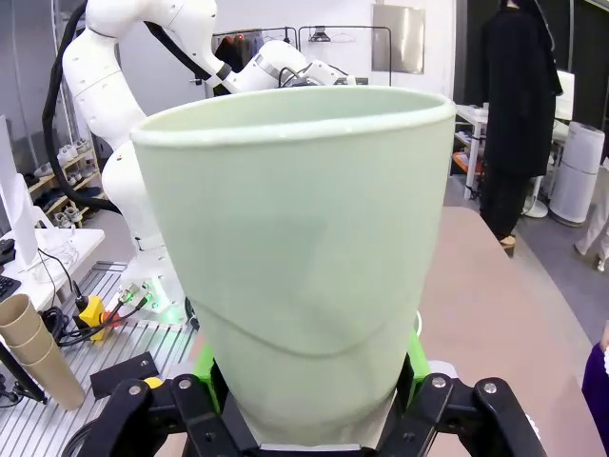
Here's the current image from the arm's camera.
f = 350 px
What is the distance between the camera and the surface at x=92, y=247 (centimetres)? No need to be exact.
I'd estimate 92 centimetres.

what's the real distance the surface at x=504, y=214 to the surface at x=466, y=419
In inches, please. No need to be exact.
About 91 inches apart.

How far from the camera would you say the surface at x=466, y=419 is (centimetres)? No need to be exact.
About 9 centimetres from the camera.

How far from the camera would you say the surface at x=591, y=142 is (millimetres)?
It's 1952 millimetres away.

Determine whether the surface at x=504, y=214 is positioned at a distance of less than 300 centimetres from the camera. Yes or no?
Yes.

